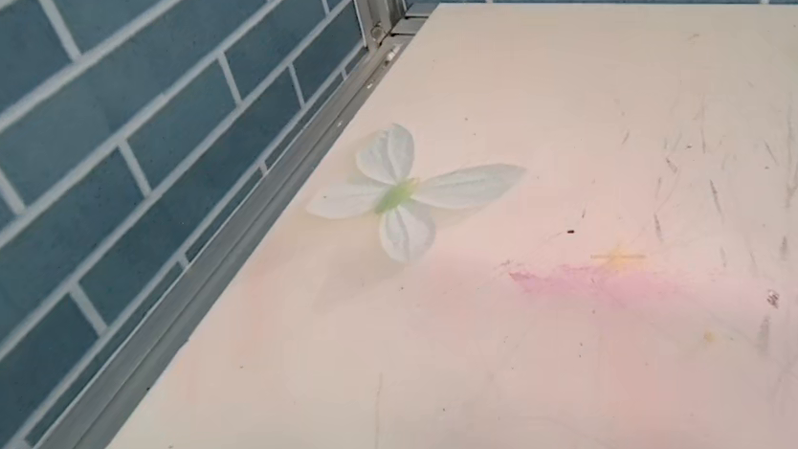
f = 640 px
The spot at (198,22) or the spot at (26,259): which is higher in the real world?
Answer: The spot at (198,22).
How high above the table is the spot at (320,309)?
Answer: ~0.0 inches.
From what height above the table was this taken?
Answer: ~8.2 inches.
